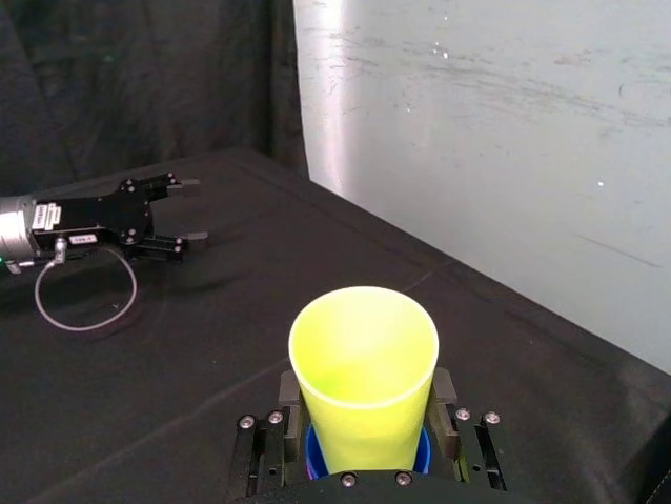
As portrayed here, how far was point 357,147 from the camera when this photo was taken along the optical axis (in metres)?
1.024

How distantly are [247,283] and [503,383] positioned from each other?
11.31 inches

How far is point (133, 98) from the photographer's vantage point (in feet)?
2.426

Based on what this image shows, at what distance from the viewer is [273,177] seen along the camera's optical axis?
73.8 cm

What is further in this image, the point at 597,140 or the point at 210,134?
the point at 210,134

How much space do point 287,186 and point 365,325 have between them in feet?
1.796

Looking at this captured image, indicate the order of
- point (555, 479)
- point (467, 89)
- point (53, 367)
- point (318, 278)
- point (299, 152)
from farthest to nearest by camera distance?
1. point (299, 152)
2. point (467, 89)
3. point (318, 278)
4. point (53, 367)
5. point (555, 479)

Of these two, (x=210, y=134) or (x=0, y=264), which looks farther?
(x=210, y=134)

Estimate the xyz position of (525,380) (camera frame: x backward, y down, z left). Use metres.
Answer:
(-0.350, 0.110, -0.163)

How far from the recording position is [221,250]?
0.538 metres

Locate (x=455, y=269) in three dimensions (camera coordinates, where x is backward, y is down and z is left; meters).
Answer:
(-0.491, 0.021, -0.143)

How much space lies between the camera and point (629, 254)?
584 mm

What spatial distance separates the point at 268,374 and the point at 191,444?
8.4cm

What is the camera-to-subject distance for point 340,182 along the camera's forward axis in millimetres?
1137

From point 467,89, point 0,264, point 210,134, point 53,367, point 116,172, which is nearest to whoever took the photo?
point 53,367

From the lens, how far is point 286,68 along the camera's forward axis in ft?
3.010

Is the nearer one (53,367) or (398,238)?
(53,367)

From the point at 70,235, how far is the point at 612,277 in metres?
0.701

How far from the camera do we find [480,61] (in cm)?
67.9

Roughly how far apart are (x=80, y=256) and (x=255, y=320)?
0.630ft

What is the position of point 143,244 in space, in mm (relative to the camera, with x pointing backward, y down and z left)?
(-380, -7, 176)

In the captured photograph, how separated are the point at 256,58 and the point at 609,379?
0.815 metres

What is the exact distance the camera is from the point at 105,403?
34.3cm
